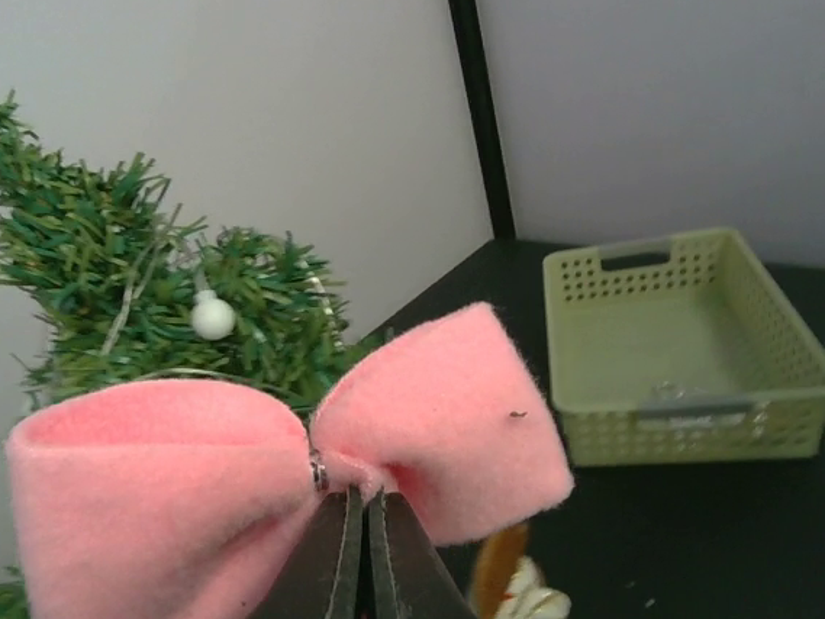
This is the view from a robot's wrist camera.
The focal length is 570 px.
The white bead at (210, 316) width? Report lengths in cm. 1.5 centimeters, roughly.
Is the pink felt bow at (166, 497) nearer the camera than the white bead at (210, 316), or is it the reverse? Going with the pink felt bow.
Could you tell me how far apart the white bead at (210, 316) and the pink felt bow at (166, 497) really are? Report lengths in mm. About 132 millimeters.
